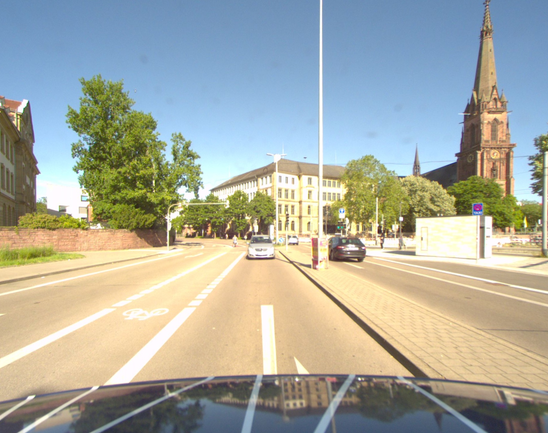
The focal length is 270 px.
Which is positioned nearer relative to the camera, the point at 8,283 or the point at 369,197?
the point at 8,283

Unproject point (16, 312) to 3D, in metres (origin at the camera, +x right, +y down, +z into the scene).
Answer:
(-6.12, 2.27, 5.99)

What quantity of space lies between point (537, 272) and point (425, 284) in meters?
7.70

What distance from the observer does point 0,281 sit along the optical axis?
9653 millimetres

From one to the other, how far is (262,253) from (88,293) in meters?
10.7

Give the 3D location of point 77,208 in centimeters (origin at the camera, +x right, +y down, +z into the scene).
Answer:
(-5564, -219, 7483)

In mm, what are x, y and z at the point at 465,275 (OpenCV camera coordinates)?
(8085, 2517, 11886)

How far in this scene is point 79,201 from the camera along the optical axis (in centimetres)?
7525

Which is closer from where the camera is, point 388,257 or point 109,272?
point 109,272

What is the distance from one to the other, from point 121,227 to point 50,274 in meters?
19.5

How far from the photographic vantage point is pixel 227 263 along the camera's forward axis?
15989 millimetres

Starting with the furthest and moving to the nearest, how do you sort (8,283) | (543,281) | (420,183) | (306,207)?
1. (306,207)
2. (420,183)
3. (543,281)
4. (8,283)

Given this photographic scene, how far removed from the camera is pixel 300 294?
7.49m

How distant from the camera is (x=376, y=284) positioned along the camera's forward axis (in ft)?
29.5

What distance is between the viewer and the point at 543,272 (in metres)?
12.8

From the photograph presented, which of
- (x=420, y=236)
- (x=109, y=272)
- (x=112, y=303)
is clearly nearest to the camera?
(x=112, y=303)

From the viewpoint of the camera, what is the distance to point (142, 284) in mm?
9546

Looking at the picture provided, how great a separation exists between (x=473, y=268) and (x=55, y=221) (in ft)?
103

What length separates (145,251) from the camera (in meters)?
28.8

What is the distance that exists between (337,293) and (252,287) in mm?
2850

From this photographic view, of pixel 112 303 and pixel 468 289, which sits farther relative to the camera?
pixel 468 289

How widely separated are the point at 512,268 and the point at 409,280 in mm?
8248

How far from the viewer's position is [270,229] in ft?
225
